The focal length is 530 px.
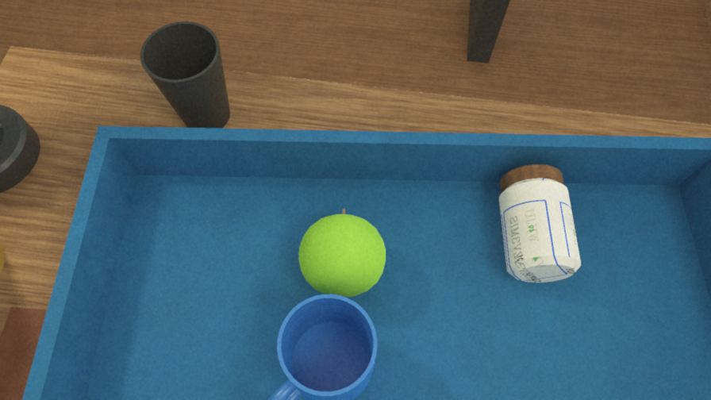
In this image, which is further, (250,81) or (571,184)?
(250,81)

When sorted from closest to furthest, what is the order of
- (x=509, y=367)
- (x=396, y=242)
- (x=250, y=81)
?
(x=509, y=367) < (x=396, y=242) < (x=250, y=81)

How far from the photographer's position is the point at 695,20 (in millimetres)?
1744

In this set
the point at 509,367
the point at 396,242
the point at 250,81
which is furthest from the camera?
the point at 250,81

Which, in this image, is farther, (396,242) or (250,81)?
(250,81)

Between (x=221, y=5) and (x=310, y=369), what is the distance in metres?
1.570

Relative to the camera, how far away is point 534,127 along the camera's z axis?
0.597 m

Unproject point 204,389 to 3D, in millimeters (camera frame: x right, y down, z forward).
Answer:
(-134, 167, 467)

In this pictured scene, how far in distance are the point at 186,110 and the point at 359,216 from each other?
0.208m

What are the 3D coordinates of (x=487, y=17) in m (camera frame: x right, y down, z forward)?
(0.372, -0.515, 1.488)

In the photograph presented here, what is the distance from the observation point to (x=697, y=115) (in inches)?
62.06

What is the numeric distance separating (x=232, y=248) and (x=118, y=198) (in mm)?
121

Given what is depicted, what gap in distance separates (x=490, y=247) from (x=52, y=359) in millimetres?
395

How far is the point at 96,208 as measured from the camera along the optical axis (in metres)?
0.475

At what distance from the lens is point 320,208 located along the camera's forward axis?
54.5 centimetres

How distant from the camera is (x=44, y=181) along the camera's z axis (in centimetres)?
56.3

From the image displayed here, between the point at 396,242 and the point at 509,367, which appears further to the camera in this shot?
the point at 396,242

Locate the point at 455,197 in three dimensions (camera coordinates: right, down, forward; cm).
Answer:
(10.5, -0.3, 55.2)

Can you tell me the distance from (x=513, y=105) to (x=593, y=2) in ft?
4.695

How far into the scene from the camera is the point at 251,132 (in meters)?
0.500

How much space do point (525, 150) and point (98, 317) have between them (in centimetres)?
42.6

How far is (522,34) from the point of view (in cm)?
171.2

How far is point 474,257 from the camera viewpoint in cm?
52.3
